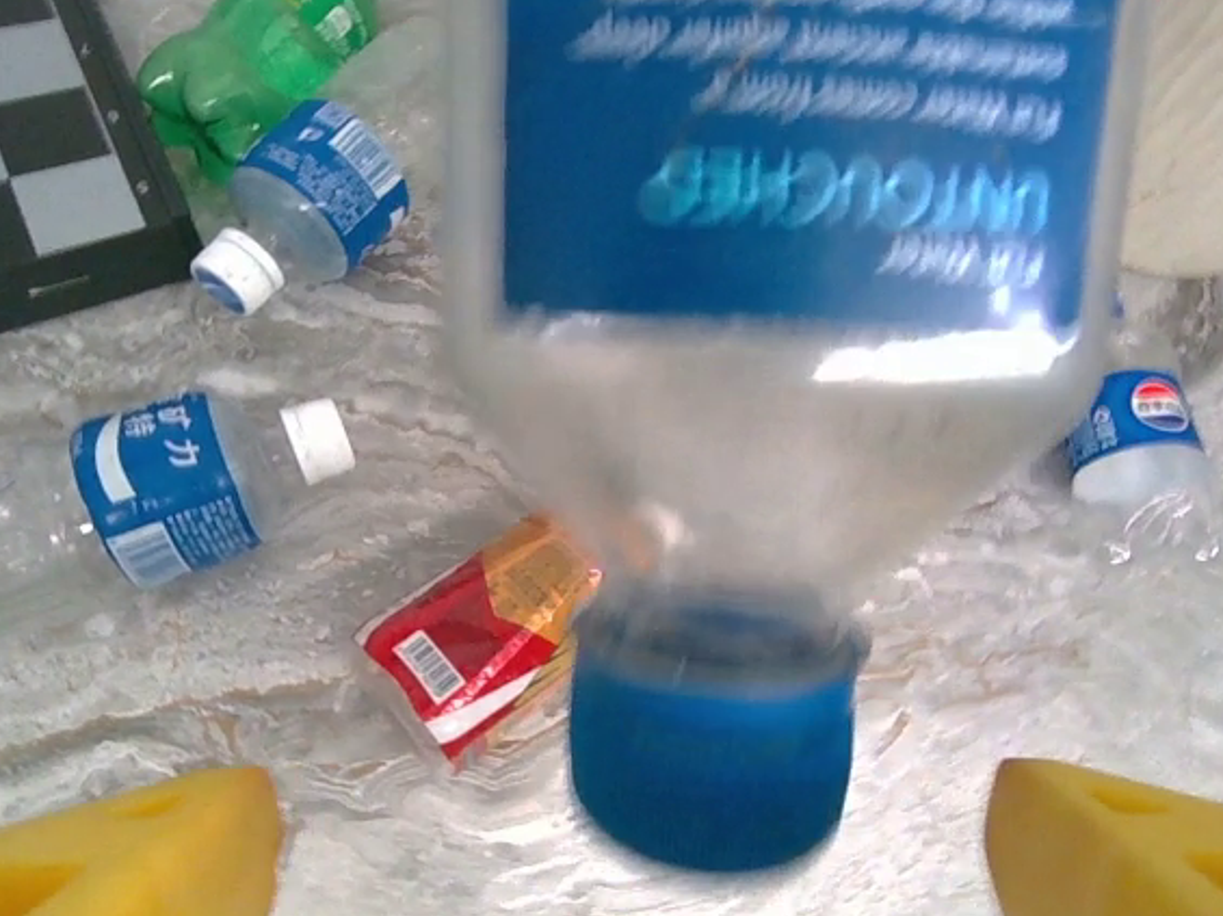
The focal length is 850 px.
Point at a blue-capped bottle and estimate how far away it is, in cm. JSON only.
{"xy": [319, 189], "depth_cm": 34.3}
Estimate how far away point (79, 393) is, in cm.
35.5
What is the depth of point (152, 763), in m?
0.310
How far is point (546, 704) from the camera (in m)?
0.344
